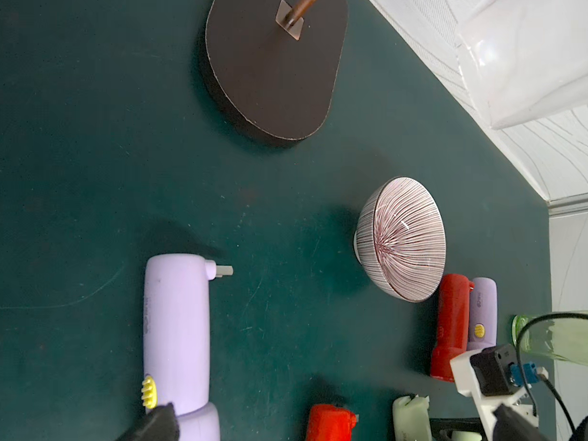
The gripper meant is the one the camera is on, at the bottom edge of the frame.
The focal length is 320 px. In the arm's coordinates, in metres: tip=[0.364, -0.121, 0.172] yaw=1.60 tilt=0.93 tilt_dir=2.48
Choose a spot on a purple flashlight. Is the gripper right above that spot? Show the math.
Purple flashlight: at (177, 335)
Where the gripper would land: (194, 370)
Offset right in the image ~ -0.010 m
Offset up in the image ~ 0.019 m
Image right, in the arm's axes = (cos(yaw), sin(yaw)) = (cos(1.60), sin(1.60)) = (-0.029, 1.000)
Image up, in the arm's axes = (-sin(yaw), cos(yaw)) = (-1.000, -0.029)
Move = offset right * image right + offset up * image up = -0.010 * (-0.029, 1.000) + 0.019 * (-1.000, -0.029) = (-0.019, -0.011) m
New position = tip + move = (0.364, -0.121) + (-0.019, -0.011) = (0.345, -0.132) m
Distance to move = sqrt((-0.019)**2 + (-0.011)**2) = 0.022 m
Lined up (within 0.02 m)? 0.022 >= 0.02, so no
